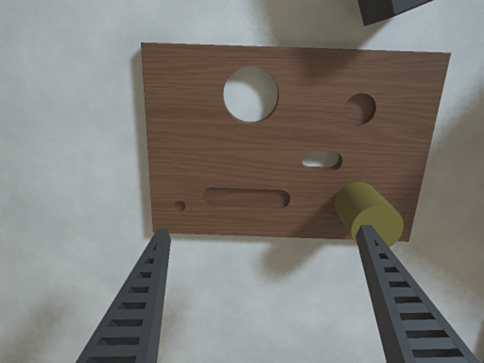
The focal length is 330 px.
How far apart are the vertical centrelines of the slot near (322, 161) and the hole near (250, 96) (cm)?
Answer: 6.3
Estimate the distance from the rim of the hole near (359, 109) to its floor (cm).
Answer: 0.6
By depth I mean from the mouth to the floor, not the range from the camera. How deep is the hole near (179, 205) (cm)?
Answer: 0.3
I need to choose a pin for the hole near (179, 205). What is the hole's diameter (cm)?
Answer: 0.8
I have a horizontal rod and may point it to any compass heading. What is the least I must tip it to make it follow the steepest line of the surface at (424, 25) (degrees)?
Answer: 0
